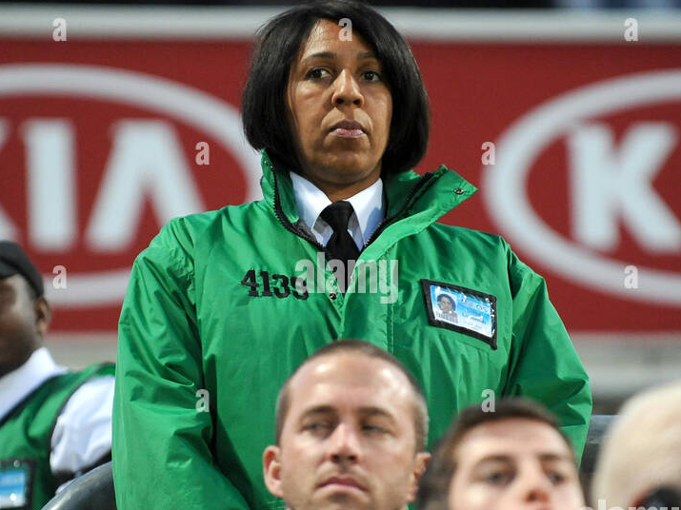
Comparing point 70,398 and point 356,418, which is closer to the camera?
point 356,418

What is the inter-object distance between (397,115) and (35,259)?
9.86m

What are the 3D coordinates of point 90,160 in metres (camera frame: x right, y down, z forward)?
(-1.16, -0.44, 15.07)

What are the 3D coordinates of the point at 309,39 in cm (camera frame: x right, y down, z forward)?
(-5, -36, 538)

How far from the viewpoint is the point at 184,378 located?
5.05 m

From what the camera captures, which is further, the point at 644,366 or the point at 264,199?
the point at 644,366

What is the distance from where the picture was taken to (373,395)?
166 inches

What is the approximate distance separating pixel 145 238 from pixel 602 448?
10.2 meters

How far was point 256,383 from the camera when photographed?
193 inches

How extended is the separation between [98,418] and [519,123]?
348 inches

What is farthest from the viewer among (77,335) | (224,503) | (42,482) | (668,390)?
(77,335)

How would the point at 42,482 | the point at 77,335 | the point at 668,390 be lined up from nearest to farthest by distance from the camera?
the point at 668,390 < the point at 42,482 < the point at 77,335

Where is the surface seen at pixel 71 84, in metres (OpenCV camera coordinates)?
(-1.26, -0.80, 15.19)

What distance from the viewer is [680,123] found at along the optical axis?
606 inches

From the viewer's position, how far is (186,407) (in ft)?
16.4

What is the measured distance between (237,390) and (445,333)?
331 millimetres

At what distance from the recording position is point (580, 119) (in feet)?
50.6

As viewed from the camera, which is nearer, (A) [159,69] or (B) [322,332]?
(B) [322,332]

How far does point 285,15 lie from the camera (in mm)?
5479

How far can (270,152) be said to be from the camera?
17.9 feet

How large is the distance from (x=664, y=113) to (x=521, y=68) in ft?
2.47

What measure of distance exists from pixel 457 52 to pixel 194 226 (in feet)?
34.6

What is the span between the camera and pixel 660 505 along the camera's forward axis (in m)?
3.77
